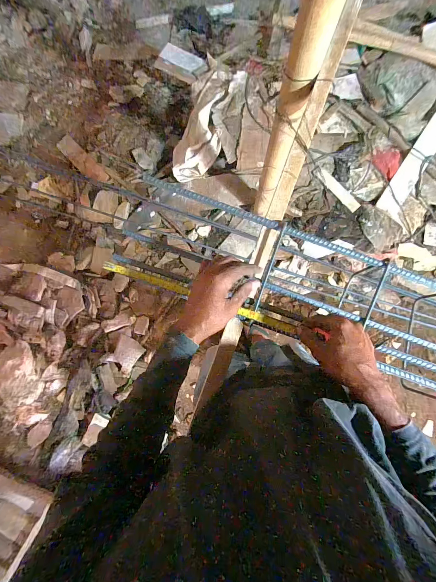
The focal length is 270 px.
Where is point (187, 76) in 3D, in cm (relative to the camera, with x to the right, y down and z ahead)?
(-14.8, -104.2, 130.4)

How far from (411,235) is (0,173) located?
2182 mm

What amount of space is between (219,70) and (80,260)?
46.33 inches

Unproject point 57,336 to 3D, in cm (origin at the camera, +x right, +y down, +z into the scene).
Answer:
(-81.7, 23.0, 136.4)

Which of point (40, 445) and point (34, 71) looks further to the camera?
point (34, 71)

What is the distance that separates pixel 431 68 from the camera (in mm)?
1359

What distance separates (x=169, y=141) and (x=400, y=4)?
1273 mm

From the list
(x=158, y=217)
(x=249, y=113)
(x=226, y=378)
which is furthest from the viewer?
(x=158, y=217)

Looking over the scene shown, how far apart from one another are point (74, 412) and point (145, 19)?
2.20 meters

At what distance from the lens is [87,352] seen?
1.39m

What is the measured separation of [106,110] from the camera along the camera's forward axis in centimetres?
153.6

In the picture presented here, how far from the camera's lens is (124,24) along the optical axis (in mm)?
1575

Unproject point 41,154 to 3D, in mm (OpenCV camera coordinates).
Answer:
(-1009, -777, 1532)

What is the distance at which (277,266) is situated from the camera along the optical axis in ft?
4.43

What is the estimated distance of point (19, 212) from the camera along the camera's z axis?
1496 mm

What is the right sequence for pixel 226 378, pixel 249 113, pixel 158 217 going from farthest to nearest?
pixel 158 217 → pixel 249 113 → pixel 226 378

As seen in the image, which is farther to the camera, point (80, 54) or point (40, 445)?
point (80, 54)

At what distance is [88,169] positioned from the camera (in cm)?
152.4

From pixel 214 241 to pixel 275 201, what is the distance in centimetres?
92.2

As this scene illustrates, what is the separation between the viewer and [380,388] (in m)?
0.36

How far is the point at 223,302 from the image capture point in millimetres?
399

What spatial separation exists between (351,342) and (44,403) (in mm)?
1482

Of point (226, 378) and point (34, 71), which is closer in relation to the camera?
point (226, 378)
